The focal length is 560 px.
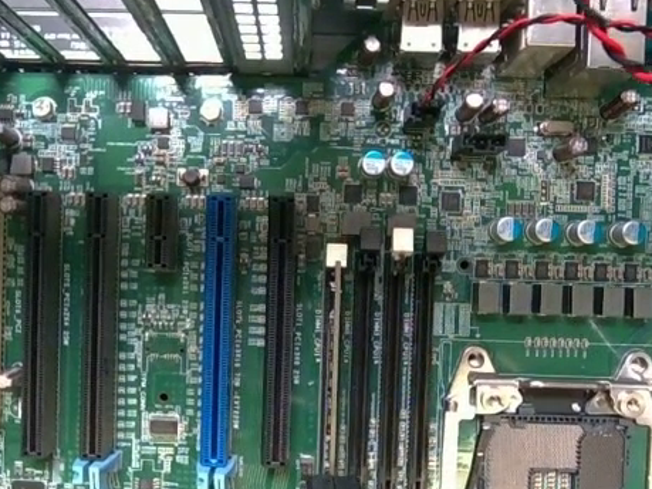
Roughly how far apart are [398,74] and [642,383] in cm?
13.6

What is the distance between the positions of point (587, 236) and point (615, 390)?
2.09 inches

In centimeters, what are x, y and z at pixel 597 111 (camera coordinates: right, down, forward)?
(9.3, -4.6, 20.2)

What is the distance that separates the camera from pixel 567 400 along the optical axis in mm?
195

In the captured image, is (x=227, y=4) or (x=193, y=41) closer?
(x=227, y=4)

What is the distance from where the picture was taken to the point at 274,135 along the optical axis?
0.196 metres

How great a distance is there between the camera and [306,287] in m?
0.193

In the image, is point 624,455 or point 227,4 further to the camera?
point 624,455

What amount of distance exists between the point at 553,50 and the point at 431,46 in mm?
36

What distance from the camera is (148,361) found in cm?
18.9

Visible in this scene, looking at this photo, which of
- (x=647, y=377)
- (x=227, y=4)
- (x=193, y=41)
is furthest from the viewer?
(x=647, y=377)

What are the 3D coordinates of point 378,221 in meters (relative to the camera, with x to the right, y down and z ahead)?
(0.018, -0.008, 0.196)

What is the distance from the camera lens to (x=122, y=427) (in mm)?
188

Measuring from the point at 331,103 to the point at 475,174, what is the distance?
0.055 meters

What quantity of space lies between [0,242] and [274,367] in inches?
4.06

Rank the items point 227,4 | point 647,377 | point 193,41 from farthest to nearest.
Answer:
1. point 647,377
2. point 193,41
3. point 227,4

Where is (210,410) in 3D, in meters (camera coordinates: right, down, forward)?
(-0.038, 0.054, 0.179)

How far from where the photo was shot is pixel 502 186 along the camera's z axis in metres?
0.199

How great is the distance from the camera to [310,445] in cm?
19.0

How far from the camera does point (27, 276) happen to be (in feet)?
0.592

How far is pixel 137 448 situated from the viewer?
18.7 cm

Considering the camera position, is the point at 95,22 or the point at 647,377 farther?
the point at 647,377
